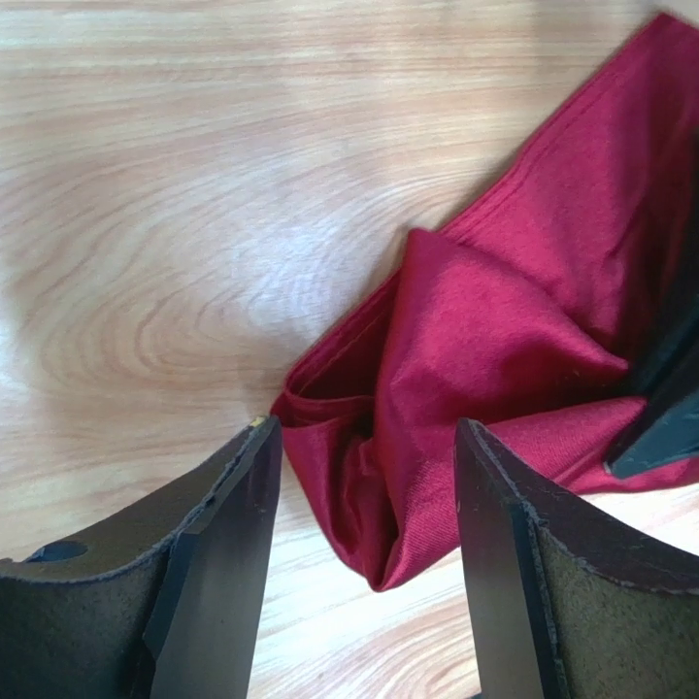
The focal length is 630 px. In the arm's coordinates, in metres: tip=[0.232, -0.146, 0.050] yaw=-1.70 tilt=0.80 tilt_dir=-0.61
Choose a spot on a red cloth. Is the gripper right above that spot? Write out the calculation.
Red cloth: pixel (492, 338)
Going straight down, the gripper lands at: (313, 399)
Offset right in the image ≈ 0.060 m
Offset up in the image ≈ 0.015 m
Image right, in the arm's axes = (cos(yaw), sin(yaw)) = (cos(-1.70), sin(-1.70)) = (-0.129, -0.992)
Image up, in the arm's axes = (-sin(yaw), cos(yaw)) = (0.992, -0.129)
Move = offset right * image right + offset up * image up = 0.060 * (-0.129, -0.992) + 0.015 * (0.992, -0.129) = (0.007, -0.061) m
New position = tip + move = (0.232, -0.146) + (0.007, -0.061) = (0.239, -0.207) m
Length of the move = sqrt(0.007^2 + (-0.061)^2) = 0.061 m
Lined up (within 0.02 m)? 0.061 >= 0.02, so no
